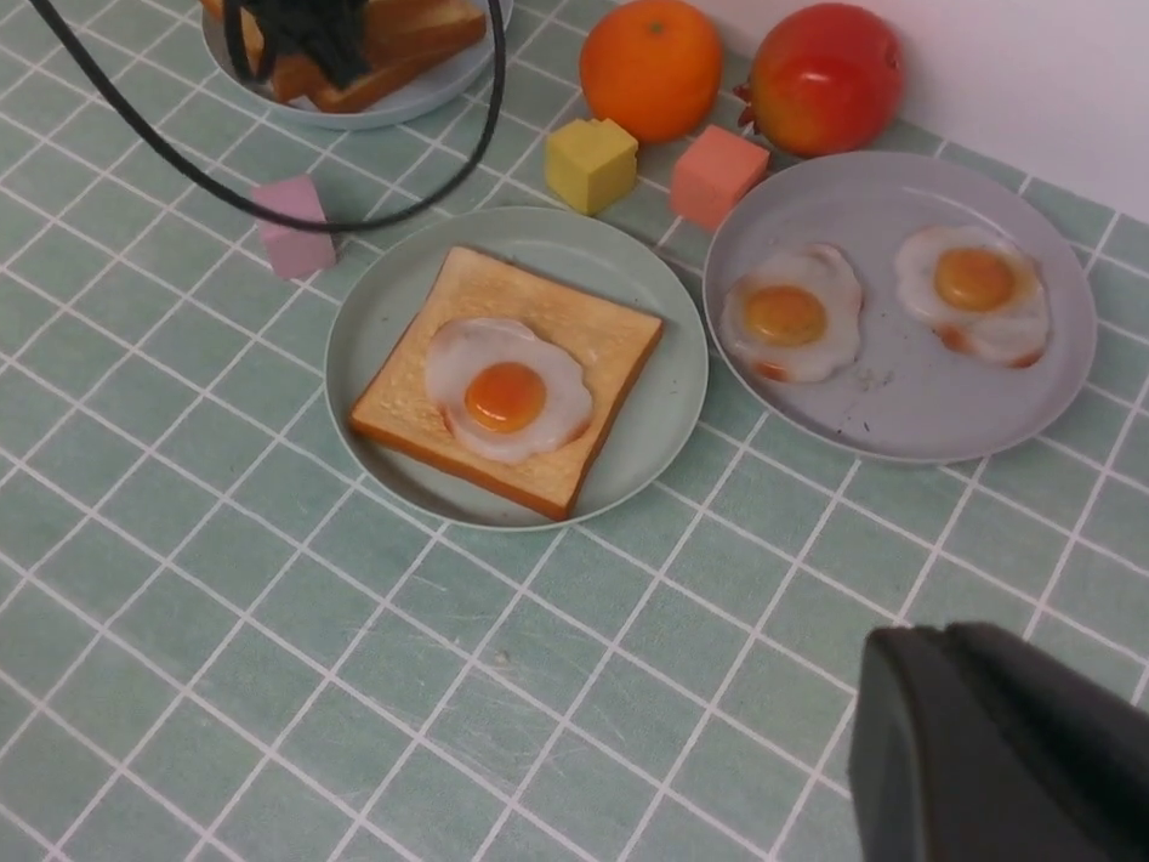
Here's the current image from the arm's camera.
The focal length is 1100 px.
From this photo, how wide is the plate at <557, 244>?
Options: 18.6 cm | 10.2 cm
18.6 cm
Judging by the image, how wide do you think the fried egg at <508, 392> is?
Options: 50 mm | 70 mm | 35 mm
70 mm
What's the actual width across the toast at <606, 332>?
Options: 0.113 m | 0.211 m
0.113 m
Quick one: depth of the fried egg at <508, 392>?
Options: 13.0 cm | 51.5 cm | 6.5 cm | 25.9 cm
51.5 cm
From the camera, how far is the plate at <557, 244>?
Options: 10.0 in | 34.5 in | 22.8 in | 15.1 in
22.8 in
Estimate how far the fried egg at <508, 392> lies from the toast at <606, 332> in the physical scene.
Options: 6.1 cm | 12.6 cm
6.1 cm
